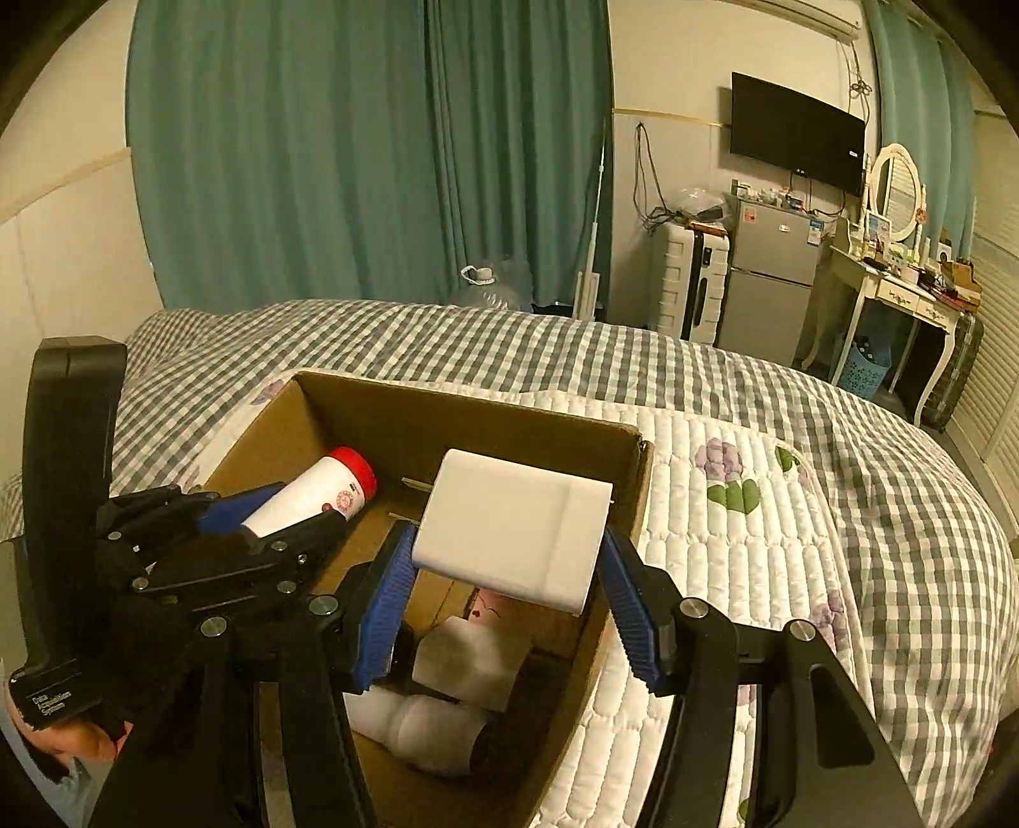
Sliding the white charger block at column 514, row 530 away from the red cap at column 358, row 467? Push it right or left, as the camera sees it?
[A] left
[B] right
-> B
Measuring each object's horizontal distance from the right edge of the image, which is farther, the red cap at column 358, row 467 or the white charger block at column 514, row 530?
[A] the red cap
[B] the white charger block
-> A
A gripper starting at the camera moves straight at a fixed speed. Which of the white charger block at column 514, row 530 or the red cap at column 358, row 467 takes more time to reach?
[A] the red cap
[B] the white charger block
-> A
